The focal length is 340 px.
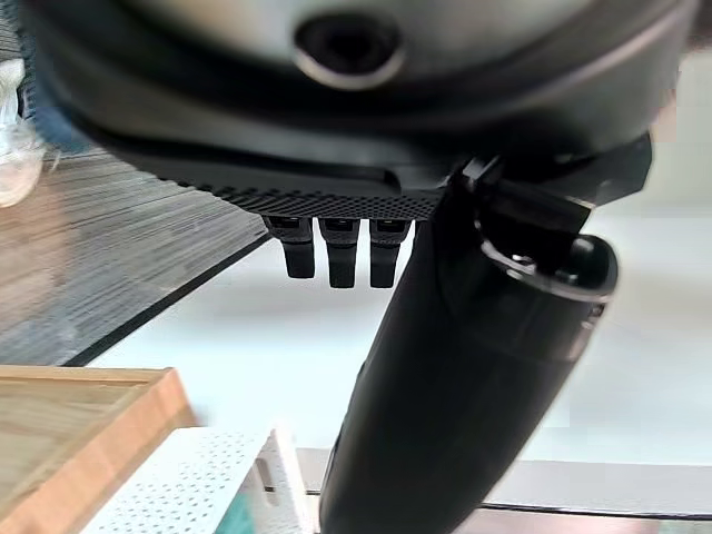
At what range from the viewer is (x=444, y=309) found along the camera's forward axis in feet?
0.227

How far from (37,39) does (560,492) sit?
0.551 m

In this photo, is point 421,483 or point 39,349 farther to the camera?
point 39,349

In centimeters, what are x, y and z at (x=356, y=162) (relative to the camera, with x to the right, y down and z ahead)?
(-0.3, -2.0, 5.7)

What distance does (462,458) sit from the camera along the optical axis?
0.076 meters

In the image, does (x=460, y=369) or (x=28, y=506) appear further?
(x=28, y=506)

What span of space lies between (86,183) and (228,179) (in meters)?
0.963

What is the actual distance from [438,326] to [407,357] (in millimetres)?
11

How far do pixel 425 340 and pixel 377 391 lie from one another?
0.020 m

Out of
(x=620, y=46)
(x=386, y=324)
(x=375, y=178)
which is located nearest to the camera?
(x=620, y=46)

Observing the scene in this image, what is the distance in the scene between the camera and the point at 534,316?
0.062 meters

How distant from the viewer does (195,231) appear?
41.31 inches

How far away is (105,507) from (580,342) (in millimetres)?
474

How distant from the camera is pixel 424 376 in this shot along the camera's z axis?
7.4 cm

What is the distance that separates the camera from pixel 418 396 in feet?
0.248

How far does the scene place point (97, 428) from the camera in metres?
0.352

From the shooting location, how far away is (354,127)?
0.051 meters

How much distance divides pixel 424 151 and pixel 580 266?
0.038 m

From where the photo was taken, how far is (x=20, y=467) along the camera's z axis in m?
0.317

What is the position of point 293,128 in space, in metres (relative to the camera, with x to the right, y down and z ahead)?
(-0.012, -0.023, 0.051)

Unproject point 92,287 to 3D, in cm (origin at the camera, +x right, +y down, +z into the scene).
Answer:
(-63.9, 1.6, 77.4)

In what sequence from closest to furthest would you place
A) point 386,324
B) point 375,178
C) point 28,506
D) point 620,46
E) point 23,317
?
1. point 620,46
2. point 375,178
3. point 386,324
4. point 28,506
5. point 23,317

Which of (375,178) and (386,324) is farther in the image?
(386,324)
